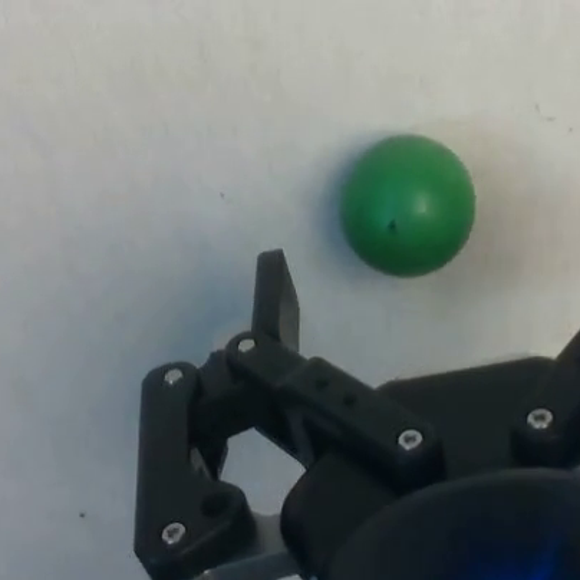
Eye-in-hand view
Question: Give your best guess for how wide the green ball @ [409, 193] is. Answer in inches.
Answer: 1.6

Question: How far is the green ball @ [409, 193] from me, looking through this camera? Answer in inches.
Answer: 10.2

